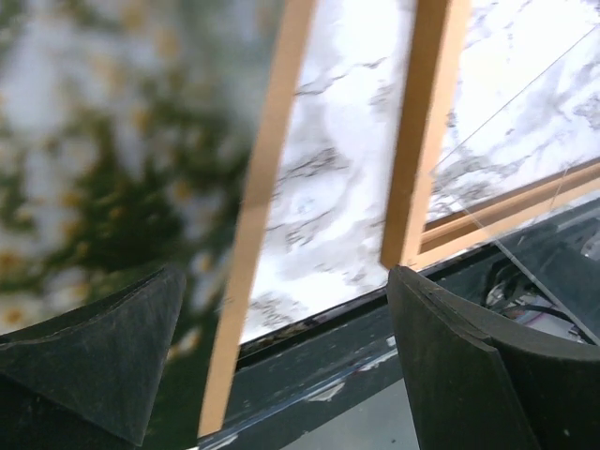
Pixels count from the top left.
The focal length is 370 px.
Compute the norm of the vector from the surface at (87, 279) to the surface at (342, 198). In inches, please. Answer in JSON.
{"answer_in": 5.2}
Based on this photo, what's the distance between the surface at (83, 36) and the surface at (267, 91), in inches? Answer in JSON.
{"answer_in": 2.6}
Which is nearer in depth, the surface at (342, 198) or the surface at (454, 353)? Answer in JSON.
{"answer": "surface at (454, 353)"}
